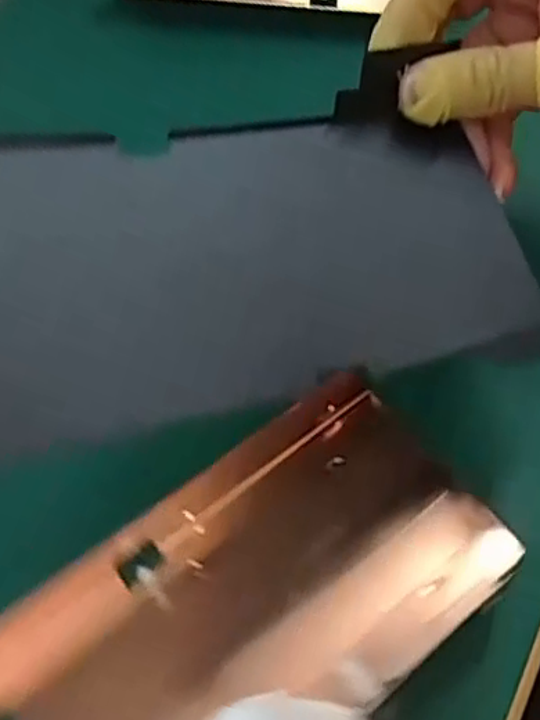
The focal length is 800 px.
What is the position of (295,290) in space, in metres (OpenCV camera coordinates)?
(0.014, -0.037, 0.417)

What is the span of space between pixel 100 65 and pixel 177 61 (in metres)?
0.036

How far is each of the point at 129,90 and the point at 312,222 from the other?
0.349ft

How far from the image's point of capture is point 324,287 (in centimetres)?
41.3

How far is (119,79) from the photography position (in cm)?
38.2

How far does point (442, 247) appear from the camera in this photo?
38.1cm

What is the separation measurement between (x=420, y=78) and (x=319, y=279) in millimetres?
185

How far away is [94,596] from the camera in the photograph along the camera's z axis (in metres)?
0.270

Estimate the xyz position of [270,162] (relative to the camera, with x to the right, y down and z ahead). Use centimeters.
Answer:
(0.1, -9.6, 38.2)

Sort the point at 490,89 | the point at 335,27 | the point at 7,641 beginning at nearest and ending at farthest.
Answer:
1. the point at 490,89
2. the point at 7,641
3. the point at 335,27

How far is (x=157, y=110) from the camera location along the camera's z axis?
38.6 cm

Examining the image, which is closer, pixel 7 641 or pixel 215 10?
pixel 7 641

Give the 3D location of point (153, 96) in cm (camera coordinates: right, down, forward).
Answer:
(-5.5, -12.7, 38.4)

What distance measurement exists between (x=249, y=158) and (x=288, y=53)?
0.174 ft

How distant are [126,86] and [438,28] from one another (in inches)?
7.60

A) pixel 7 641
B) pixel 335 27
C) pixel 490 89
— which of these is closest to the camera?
pixel 490 89

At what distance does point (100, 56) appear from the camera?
1.249 feet

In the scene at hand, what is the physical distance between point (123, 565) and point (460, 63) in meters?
0.192

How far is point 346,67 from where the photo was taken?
1.181ft

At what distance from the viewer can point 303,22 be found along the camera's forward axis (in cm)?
36.0

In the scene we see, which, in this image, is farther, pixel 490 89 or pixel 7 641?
pixel 7 641

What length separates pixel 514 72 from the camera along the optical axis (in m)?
0.228
